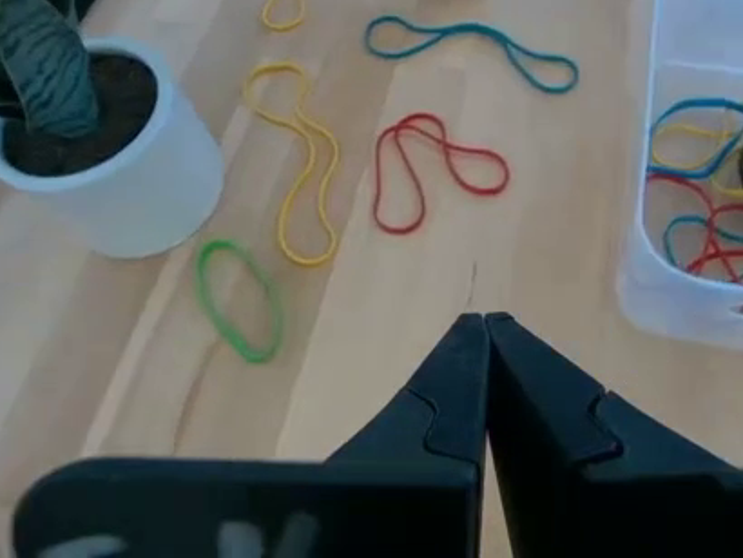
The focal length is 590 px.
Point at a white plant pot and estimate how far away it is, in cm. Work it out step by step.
Position in the image: (116, 169)
Edges: (48, 205), (188, 99)
Apparent size = sqrt((188 - 48)^2 + (205 - 99)^2) = 176 px
Physical size ≈ 8.3 cm
Depth = focal length * physical size / apparent size = 590 * 8.3 / 176 = 27.8 cm
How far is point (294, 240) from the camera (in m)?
0.321
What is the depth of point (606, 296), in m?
0.290
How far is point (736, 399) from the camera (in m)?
0.261
